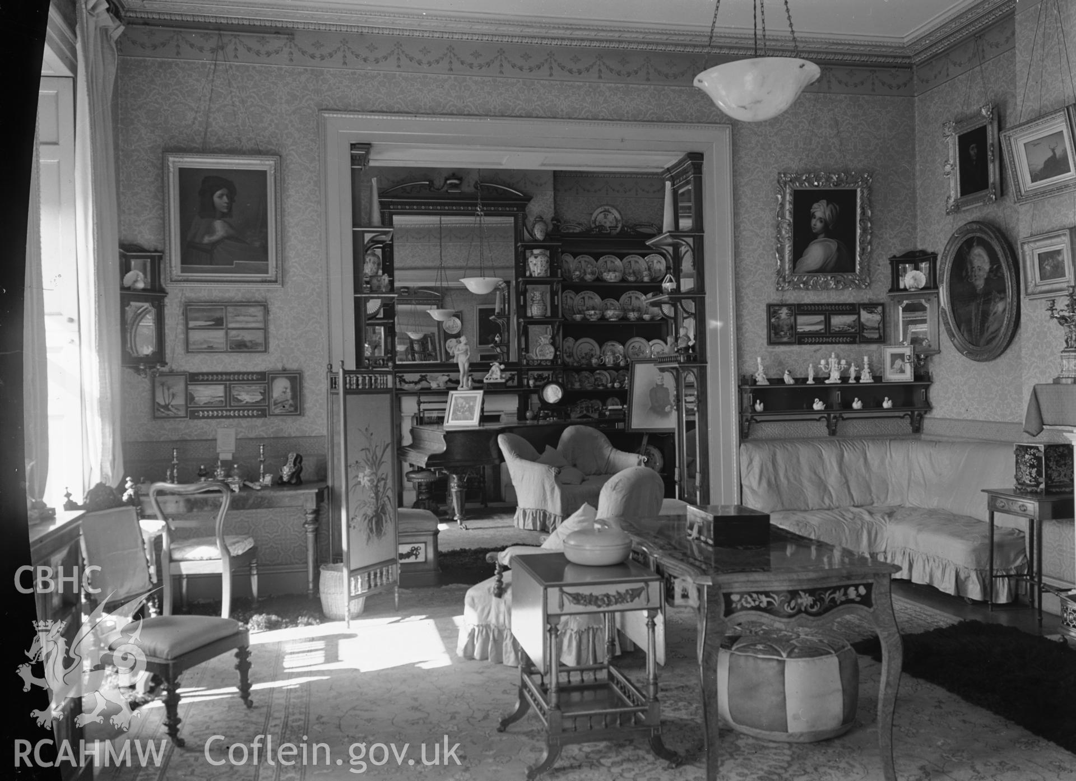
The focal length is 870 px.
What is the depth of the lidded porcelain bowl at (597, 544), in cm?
386.3
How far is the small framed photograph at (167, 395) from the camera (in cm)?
700.8
